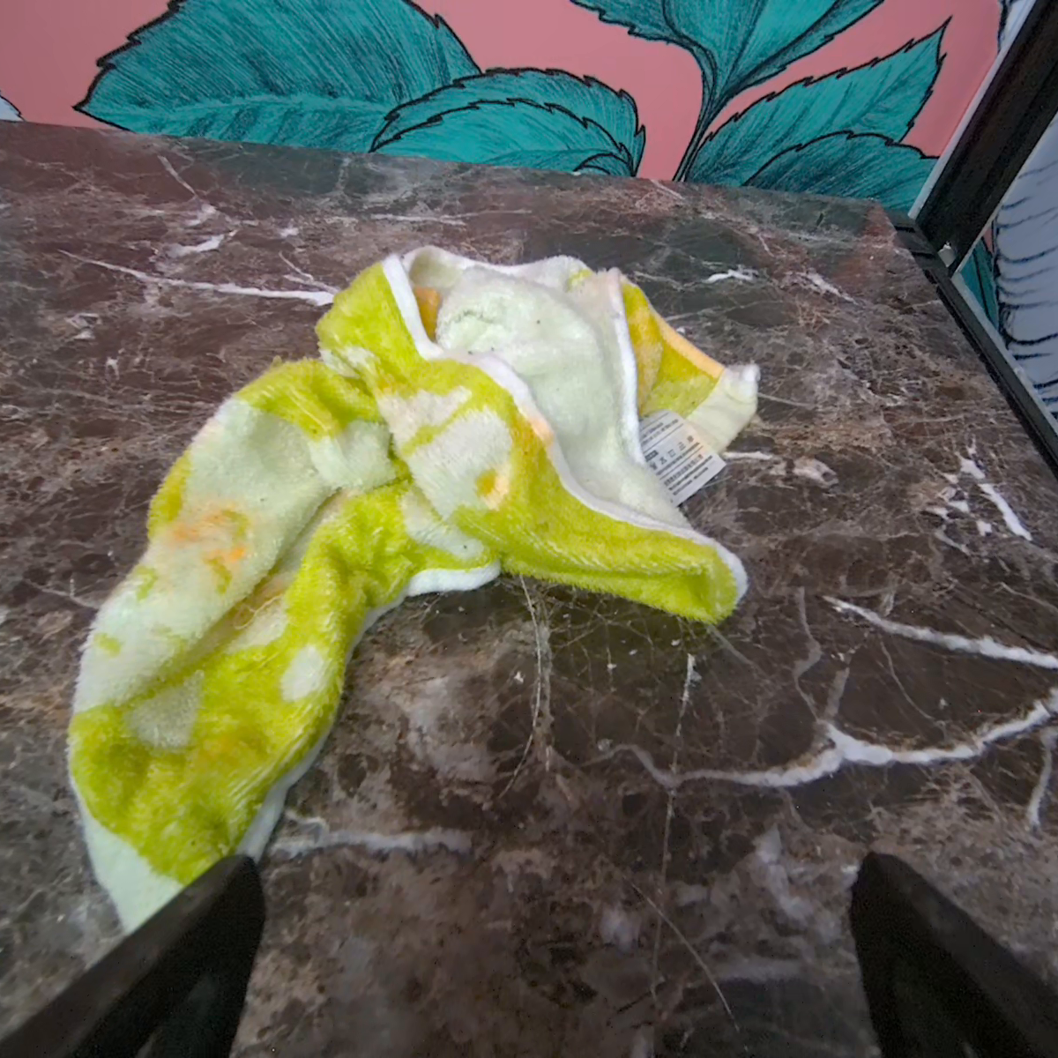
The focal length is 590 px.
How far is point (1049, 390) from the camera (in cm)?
34.3
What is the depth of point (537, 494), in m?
0.17
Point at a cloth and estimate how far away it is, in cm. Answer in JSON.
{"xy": [410, 465], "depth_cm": 17.0}
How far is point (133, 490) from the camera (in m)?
0.20
